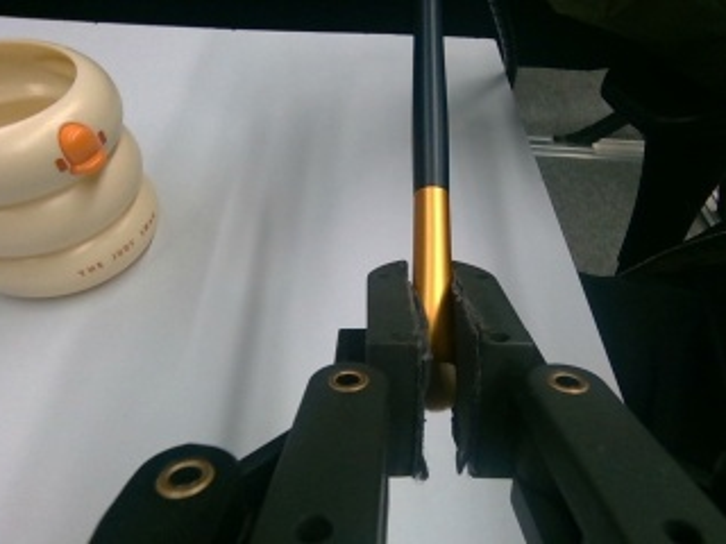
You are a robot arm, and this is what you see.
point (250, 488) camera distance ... 61mm
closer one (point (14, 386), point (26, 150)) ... point (26, 150)
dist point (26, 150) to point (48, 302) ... 96mm
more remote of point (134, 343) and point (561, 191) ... point (561, 191)
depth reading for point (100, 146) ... 226mm
